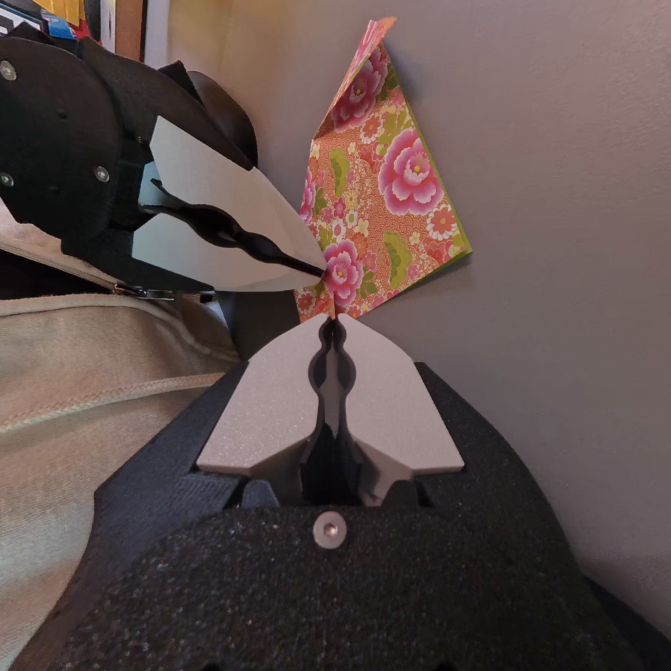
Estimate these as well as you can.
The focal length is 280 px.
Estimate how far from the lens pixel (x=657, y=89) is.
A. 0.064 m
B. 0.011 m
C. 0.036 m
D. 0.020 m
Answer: A
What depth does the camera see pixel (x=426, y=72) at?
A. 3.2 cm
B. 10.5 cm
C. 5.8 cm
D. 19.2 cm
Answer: B
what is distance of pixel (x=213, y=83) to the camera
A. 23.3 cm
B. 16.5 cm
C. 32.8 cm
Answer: A
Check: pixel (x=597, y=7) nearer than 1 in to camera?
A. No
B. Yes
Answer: A
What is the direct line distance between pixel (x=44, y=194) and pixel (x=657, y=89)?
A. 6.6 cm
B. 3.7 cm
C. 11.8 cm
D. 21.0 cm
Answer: D
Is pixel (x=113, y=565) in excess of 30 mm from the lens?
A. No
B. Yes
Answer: B
